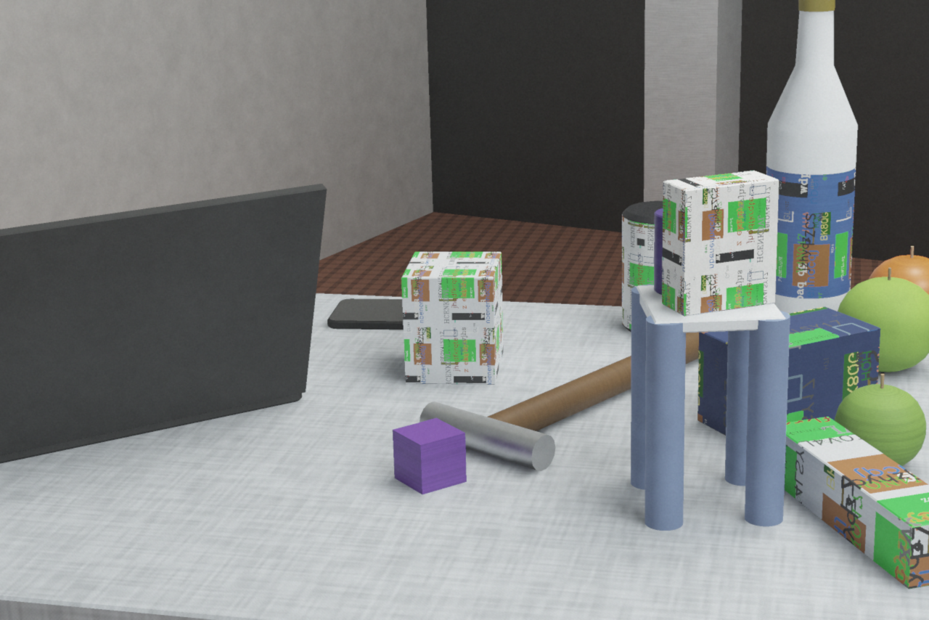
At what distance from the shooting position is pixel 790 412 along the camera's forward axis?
1191 mm

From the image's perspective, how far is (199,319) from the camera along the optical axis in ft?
3.959

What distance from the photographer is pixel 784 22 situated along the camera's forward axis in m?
4.643

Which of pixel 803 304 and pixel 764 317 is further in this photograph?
pixel 803 304

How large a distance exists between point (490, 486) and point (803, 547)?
225mm

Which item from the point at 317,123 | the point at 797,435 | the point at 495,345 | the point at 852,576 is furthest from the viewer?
the point at 317,123

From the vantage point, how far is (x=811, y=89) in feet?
4.468

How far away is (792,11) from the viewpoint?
4.623 m

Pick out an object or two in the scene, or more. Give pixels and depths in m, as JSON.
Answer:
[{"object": "laptop", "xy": [155, 317], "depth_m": 1.186}, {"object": "block", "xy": [430, 456], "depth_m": 1.112}]

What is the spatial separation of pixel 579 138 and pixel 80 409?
3.973 m

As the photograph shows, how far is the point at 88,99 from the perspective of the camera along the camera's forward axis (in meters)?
3.912

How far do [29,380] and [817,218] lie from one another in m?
0.666

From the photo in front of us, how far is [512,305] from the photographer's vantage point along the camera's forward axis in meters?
1.543

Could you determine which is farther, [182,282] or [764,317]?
[182,282]

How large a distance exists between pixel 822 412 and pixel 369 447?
1.115 feet

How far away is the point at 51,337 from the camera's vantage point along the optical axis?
3.776ft

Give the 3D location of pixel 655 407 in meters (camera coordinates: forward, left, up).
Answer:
(1.028, -0.122, -0.062)

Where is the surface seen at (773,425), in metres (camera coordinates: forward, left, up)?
(1.031, -0.198, -0.074)
